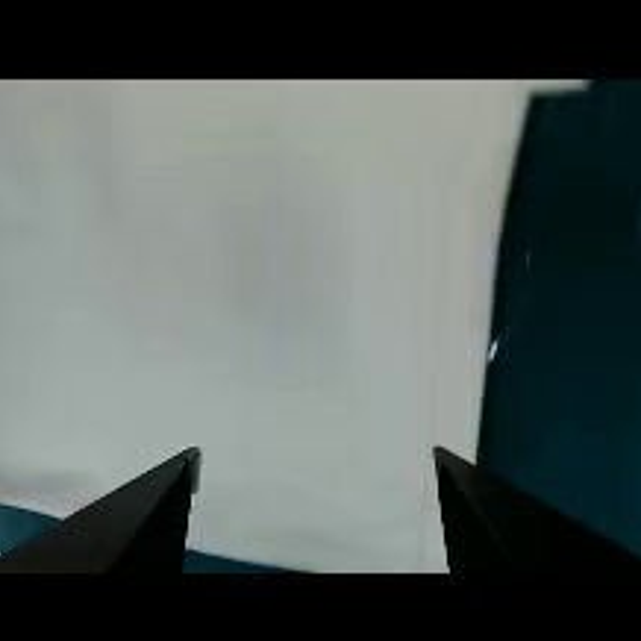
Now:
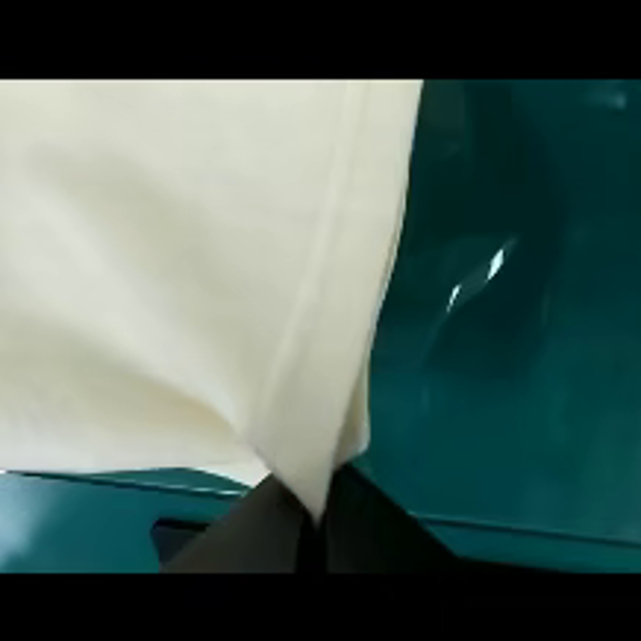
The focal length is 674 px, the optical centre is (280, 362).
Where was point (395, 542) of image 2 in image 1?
on the gripper
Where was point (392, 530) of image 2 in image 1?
on the gripper
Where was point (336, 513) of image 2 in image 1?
on the gripper
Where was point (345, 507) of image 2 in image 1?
on the gripper
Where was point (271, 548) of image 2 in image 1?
on the gripper
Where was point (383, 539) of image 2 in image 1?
on the gripper
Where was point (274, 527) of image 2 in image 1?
on the gripper
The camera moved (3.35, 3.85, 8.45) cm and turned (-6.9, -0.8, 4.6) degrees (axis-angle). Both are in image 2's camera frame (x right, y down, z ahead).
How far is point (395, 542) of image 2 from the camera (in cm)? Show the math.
Match in image 1: it moves with the camera, so can't triangulate
Depth by eye ~ 11.3 cm
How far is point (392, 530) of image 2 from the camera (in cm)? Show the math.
Match in image 1: it moves with the camera, so can't triangulate
Depth by eye ~ 11.7 cm
